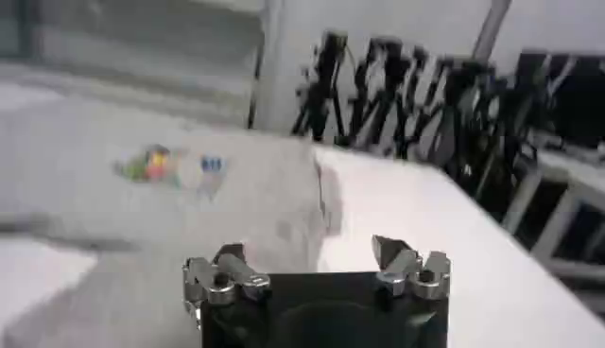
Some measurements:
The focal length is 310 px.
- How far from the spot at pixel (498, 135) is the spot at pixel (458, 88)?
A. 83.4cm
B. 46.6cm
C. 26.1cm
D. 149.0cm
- C.
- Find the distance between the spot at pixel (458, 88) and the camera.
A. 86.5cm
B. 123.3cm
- B.
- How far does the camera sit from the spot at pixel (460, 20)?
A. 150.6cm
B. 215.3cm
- A.
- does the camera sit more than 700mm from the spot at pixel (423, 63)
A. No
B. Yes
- B.
